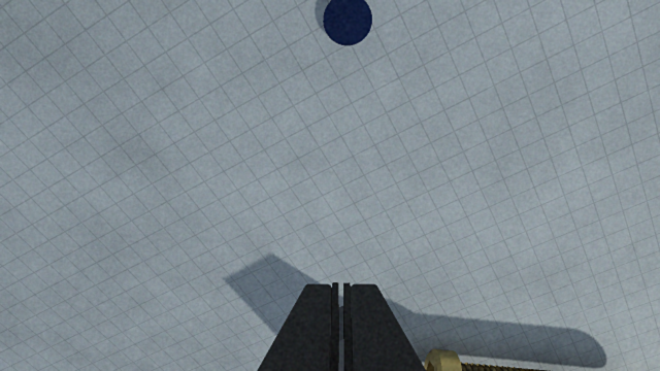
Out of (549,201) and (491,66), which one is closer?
(491,66)

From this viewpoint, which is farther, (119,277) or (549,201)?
(119,277)

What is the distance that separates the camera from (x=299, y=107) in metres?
0.195

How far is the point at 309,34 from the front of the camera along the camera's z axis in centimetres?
18.0

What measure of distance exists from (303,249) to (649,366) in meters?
0.223

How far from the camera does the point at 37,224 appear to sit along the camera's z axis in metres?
0.224

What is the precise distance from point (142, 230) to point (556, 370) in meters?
0.252

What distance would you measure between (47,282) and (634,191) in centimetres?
30.2

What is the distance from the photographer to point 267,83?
0.190m

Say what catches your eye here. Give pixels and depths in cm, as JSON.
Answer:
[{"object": "coin", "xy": [348, 21], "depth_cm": 17.6}]

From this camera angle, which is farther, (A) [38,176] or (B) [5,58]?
(A) [38,176]

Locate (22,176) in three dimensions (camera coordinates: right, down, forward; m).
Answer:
(-0.145, -0.004, 0.211)

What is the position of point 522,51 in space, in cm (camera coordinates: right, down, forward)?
(7.8, -5.5, 18.3)

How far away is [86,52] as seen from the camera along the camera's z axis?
0.184m

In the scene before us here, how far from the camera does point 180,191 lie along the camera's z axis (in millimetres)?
215

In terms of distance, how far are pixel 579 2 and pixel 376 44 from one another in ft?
0.259

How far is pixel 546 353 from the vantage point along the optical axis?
26.6 cm

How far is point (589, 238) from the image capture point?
227 millimetres
